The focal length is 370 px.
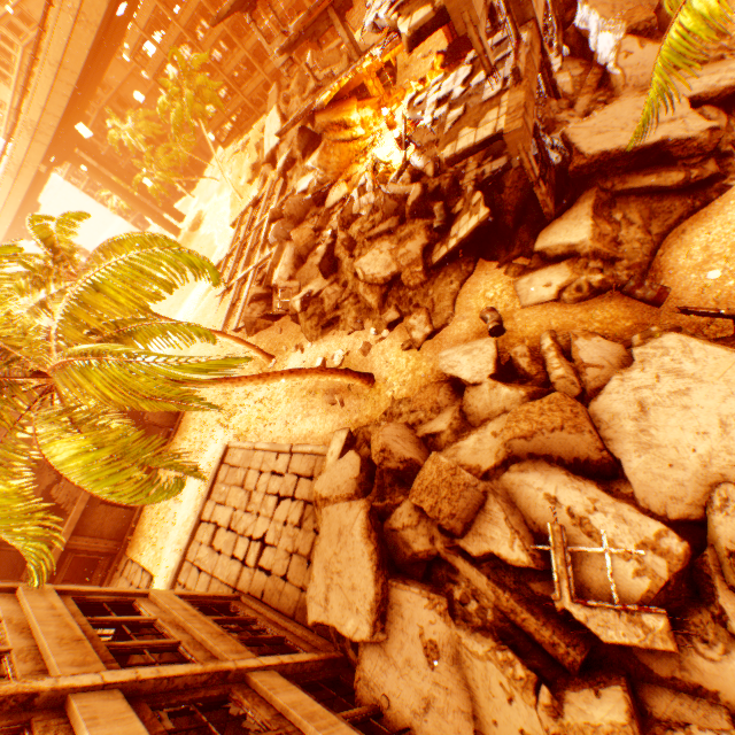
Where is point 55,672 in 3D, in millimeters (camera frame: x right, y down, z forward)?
(-4816, 4709, 5676)

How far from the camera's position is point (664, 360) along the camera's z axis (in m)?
7.86

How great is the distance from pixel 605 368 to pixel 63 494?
25186 millimetres

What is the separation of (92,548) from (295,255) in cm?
1975

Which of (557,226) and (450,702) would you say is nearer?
(450,702)

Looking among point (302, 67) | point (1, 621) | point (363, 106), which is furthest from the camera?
point (302, 67)

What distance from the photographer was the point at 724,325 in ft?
27.5

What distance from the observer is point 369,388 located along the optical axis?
537 inches

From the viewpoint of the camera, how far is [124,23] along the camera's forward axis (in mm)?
40125

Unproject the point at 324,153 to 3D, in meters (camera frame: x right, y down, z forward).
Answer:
(-2.69, -13.39, 22.97)

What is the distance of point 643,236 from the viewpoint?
970 centimetres

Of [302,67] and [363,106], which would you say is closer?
[363,106]

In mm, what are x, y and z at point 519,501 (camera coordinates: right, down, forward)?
(2945, 2590, 7113)

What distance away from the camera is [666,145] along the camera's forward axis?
30.0 feet

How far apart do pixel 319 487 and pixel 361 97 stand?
2393 centimetres

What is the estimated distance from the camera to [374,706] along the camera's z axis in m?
7.36

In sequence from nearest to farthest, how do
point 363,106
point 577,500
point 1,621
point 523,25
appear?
point 577,500
point 1,621
point 523,25
point 363,106

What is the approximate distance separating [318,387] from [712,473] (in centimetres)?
1234

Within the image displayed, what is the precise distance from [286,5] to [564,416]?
173 feet

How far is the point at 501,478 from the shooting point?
24.6 feet

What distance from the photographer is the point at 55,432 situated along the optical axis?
7.40 meters

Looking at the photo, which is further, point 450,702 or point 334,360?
point 334,360

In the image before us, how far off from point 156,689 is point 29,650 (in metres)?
2.34
